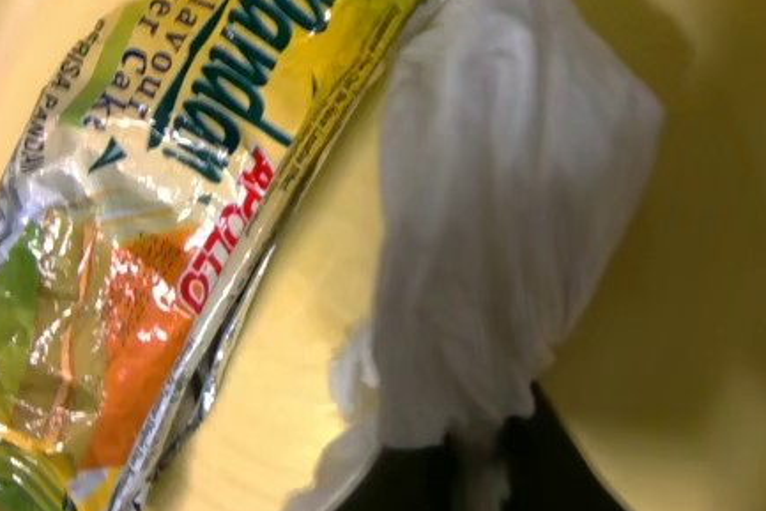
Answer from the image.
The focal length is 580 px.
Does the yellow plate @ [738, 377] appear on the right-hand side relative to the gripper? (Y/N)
Y
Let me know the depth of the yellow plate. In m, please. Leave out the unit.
0.096
